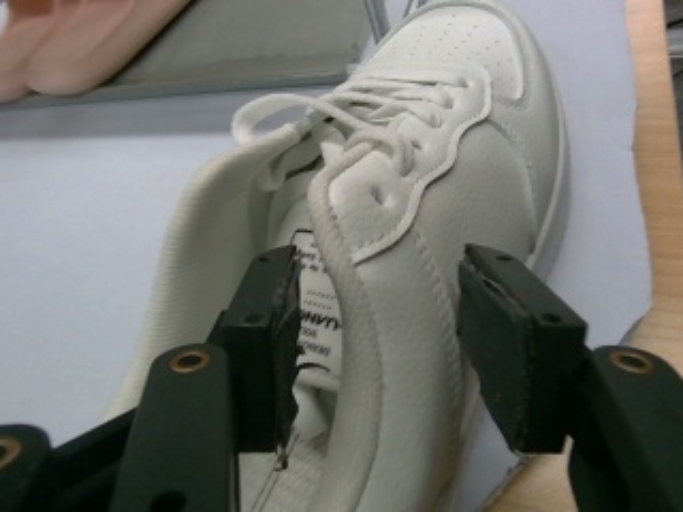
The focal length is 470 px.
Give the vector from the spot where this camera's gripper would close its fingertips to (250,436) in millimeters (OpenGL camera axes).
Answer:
(-23, -23, 37)

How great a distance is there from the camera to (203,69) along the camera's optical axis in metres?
0.357

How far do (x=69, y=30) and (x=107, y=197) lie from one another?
200mm

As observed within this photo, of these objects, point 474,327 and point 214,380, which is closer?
point 214,380

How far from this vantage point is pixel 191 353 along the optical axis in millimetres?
71

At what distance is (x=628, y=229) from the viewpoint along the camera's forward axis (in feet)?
0.619

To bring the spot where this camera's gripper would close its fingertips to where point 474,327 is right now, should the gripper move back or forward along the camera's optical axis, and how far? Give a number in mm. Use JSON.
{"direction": "back", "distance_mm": 22}

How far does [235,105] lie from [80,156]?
134mm

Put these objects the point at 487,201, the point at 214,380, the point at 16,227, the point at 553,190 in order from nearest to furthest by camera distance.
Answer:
the point at 214,380 → the point at 487,201 → the point at 553,190 → the point at 16,227

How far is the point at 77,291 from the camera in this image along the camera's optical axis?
27.6cm

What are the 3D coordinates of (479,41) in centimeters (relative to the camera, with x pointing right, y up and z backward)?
(5.6, 8.7, -18.7)

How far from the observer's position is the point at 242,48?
356 millimetres

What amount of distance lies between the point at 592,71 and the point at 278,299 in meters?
0.236

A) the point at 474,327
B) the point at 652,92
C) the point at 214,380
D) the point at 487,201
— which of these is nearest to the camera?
the point at 214,380

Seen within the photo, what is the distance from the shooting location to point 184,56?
14.90 inches

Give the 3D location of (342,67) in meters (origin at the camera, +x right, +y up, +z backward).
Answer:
(0.001, 0.121, -0.297)

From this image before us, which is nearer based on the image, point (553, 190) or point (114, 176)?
point (553, 190)

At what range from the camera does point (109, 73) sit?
0.388 metres

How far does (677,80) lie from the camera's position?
989 mm

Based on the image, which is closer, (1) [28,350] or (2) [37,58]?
(1) [28,350]

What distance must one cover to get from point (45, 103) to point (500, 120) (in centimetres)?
42.0

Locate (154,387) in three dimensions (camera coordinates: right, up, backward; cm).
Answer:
(-2.6, -1.8, -6.4)

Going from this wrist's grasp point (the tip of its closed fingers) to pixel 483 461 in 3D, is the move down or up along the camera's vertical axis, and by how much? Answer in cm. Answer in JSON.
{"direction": "down", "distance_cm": 6.8}

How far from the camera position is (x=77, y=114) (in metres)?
0.392

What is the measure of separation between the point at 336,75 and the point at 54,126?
261 millimetres

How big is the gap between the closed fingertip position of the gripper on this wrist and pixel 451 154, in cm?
5.5

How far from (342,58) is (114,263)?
7.65 inches
